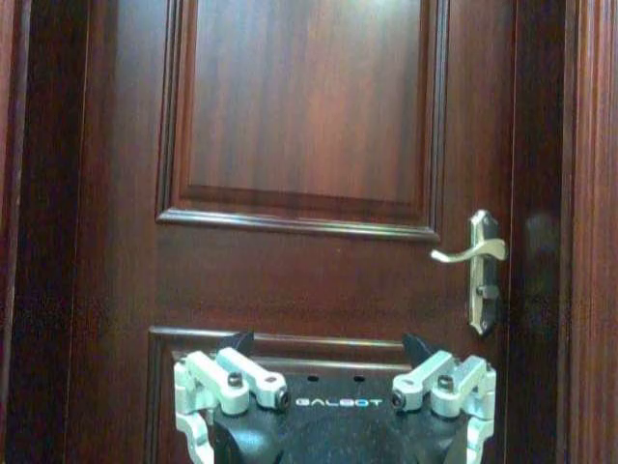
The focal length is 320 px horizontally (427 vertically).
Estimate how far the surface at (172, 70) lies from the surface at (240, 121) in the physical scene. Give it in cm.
12.1
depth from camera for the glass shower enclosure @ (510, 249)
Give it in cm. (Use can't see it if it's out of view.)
can't see it
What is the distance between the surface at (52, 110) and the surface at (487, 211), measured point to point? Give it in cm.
63.6
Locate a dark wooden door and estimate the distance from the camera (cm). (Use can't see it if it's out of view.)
(309, 127), 49.1cm
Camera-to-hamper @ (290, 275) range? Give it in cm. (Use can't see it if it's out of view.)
can't see it
